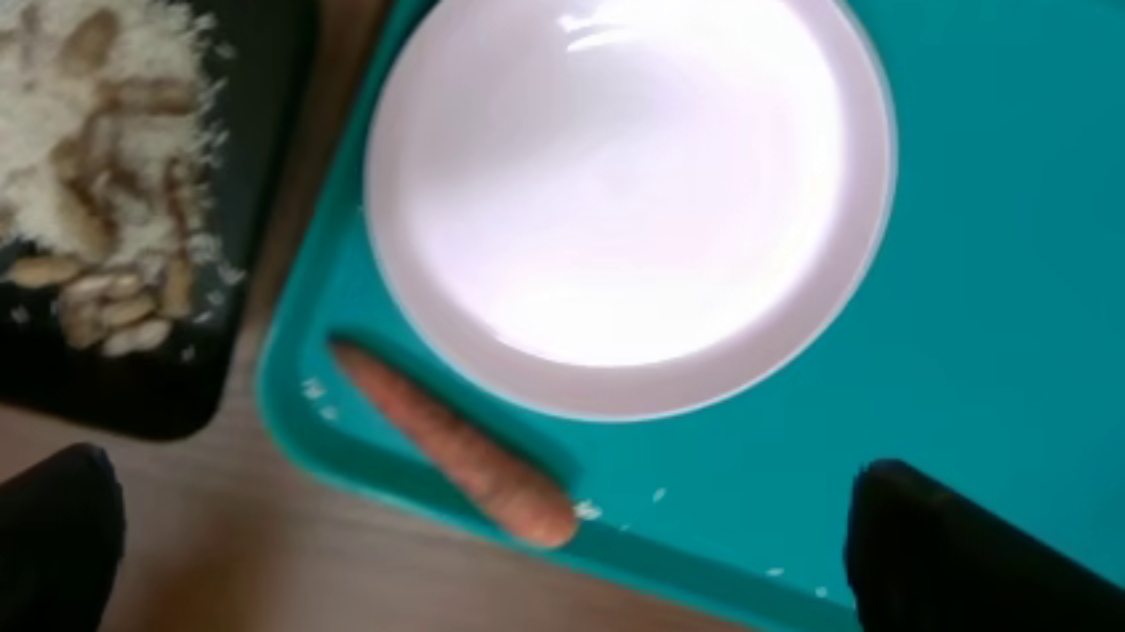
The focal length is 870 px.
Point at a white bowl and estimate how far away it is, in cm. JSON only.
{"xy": [630, 145], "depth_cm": 32.0}
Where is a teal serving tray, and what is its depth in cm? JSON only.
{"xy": [1075, 353], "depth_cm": 35.5}
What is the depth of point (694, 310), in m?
0.34
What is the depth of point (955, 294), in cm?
34.5
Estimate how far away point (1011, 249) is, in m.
0.34
